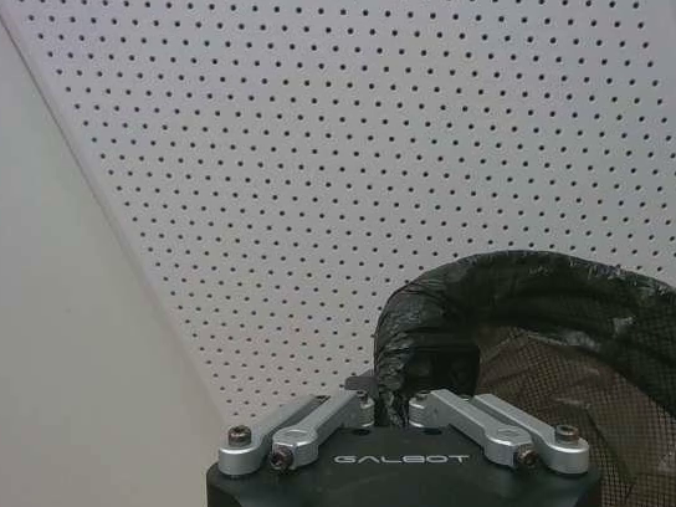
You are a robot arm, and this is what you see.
please estimate depth for the surface at (159, 486) That's 60.5 centimeters.
please estimate depth for the surface at (434, 211) That's 44.6 centimeters.
please estimate depth for the surface at (352, 143) That's 44.0 centimeters.
please estimate depth for the surface at (37, 312) That's 56.7 centimeters.
please estimate depth for the surface at (296, 256) That's 46.9 centimeters.
please estimate depth for the surface at (72, 20) That's 44.2 centimeters.
Not the pixel distance, the real one: how far is the surface at (444, 101) from the surface at (434, 211)? My estimate is 9.7 centimeters.
